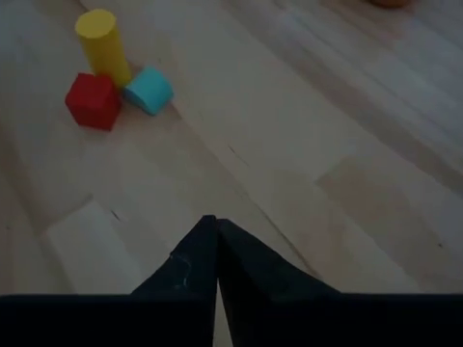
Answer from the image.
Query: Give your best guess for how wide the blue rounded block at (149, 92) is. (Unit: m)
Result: 0.033 meters
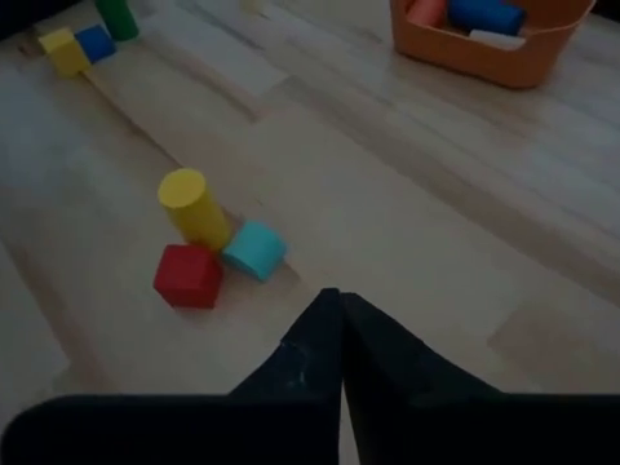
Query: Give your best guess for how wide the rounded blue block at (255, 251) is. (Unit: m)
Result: 0.034 meters
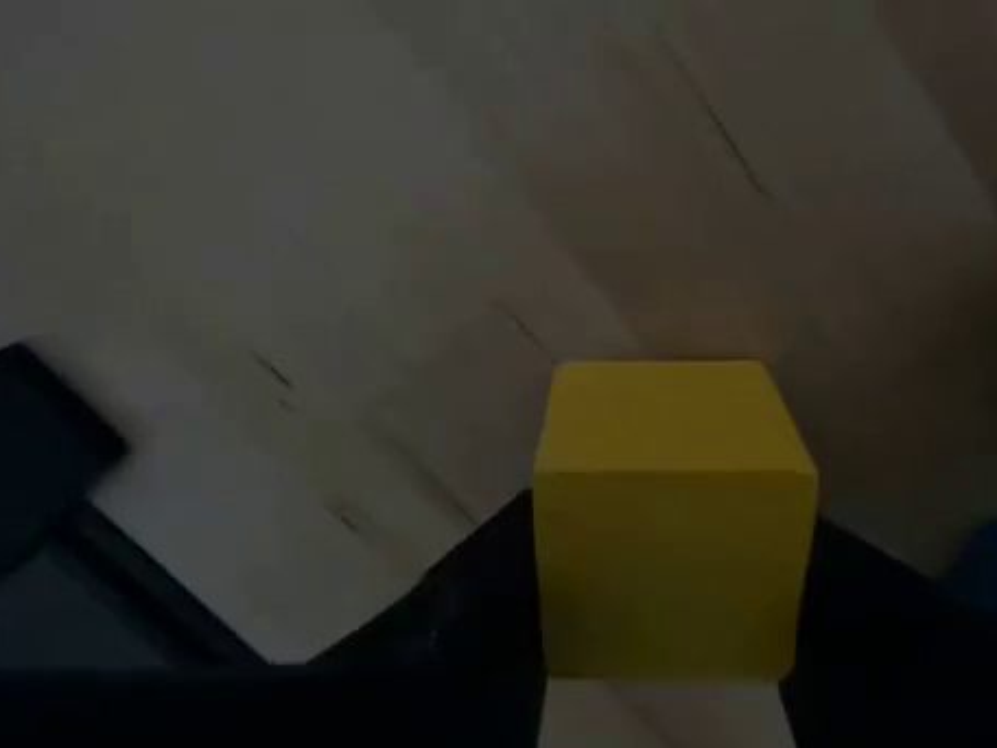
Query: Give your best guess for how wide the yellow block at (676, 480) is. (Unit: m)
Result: 0.032 meters
